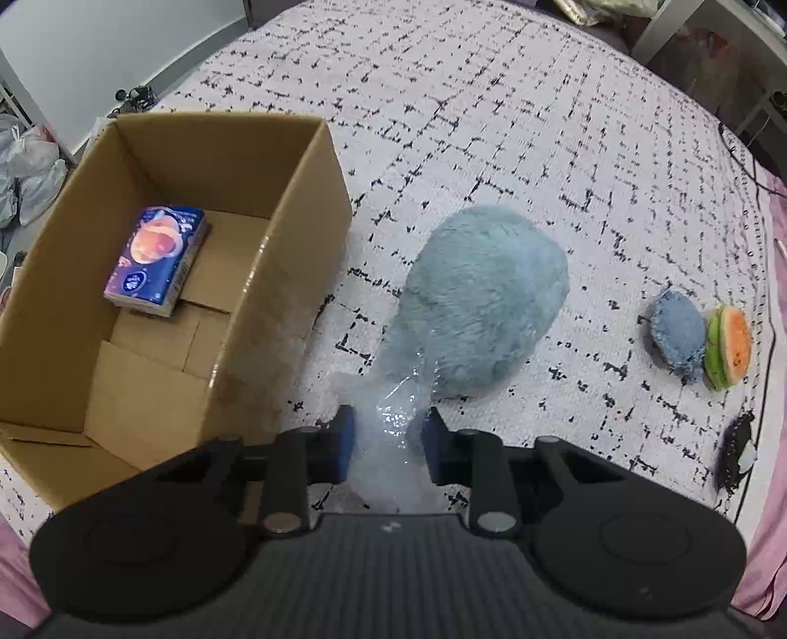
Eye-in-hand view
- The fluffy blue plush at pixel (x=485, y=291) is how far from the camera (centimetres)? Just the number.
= 14
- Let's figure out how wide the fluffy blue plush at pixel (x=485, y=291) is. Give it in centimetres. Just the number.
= 6
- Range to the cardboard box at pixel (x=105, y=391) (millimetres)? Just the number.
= 188
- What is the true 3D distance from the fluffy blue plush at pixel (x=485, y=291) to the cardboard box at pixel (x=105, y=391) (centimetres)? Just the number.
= 24
